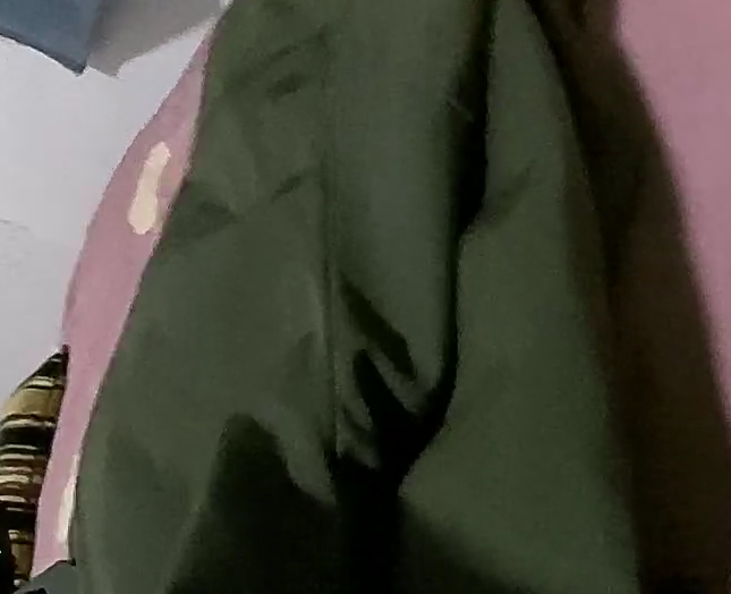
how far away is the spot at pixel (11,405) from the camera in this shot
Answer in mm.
About 1001 mm from the camera.
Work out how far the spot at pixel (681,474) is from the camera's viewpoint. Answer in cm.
I'd estimate 13.0 cm.
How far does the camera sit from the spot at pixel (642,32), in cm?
It's roughly 18.7 cm from the lens.
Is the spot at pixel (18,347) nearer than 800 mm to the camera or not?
No
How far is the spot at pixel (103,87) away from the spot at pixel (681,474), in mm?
Just about 1206 mm.
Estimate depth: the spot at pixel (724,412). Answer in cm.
Looks like 12.6 cm.
